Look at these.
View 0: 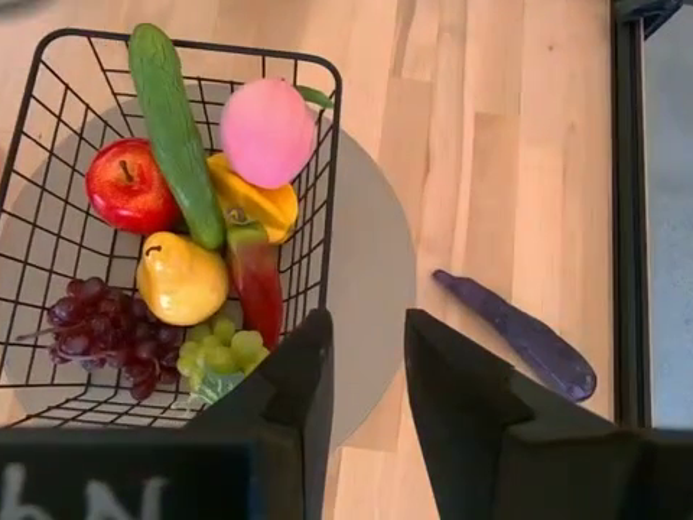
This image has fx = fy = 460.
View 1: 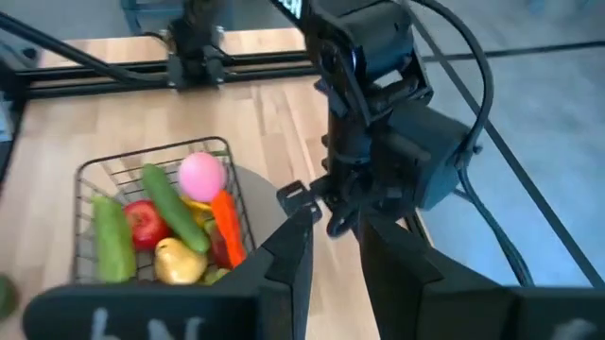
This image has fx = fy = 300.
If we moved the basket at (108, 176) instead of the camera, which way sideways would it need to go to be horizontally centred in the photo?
Right.

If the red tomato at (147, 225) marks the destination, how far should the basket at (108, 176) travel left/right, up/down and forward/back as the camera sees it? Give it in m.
Right 0.135 meters, then down 0.074 meters, then back 0.113 meters.

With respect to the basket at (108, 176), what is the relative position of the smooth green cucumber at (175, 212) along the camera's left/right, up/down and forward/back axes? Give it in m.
Right 0.181 meters, then down 0.053 meters, then back 0.120 meters.

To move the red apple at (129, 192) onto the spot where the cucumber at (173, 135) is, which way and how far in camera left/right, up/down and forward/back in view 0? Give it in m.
Right 0.045 meters, then up 0.038 meters, then back 0.030 meters.

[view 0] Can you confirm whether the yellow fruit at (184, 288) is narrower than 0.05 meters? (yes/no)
No.

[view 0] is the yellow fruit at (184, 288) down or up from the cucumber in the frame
Down.

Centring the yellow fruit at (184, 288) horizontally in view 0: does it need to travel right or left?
Right.

